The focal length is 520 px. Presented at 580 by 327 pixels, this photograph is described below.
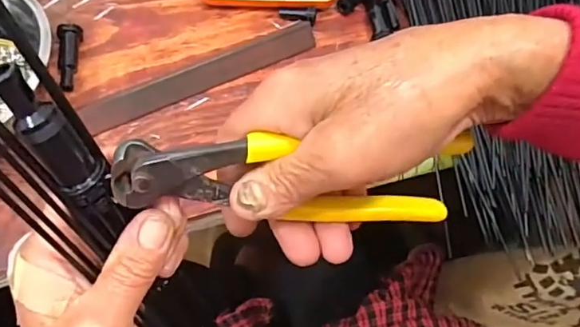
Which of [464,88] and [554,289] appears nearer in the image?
[464,88]

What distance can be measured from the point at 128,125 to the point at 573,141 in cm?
37.4

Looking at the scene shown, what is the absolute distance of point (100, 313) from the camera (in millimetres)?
221

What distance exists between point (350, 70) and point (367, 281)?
20.03 inches

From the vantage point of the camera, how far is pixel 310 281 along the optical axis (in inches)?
27.18

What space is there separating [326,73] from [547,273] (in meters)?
0.541

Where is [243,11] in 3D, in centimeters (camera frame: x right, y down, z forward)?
(-5.0, -16.3, 54.3)

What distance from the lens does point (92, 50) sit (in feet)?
1.669

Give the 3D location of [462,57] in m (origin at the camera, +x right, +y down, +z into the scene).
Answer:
(0.063, -0.039, 0.190)

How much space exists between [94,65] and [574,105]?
43.5 cm

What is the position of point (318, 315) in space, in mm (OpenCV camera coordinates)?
(35, 193, 679)

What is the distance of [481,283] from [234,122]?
61.4 cm

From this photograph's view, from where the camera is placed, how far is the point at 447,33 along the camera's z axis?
19.8 centimetres

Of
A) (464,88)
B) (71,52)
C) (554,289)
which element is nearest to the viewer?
(464,88)

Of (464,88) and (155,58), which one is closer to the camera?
(464,88)

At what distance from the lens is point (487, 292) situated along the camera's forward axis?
0.742 metres

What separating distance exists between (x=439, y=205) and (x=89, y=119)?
0.326 m

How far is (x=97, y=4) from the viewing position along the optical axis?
537 millimetres

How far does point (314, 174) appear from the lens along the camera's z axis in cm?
21.0

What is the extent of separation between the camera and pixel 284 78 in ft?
0.712

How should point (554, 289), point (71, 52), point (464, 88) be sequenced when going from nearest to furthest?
point (464, 88) → point (71, 52) → point (554, 289)

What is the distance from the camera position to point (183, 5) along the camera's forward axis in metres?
0.542
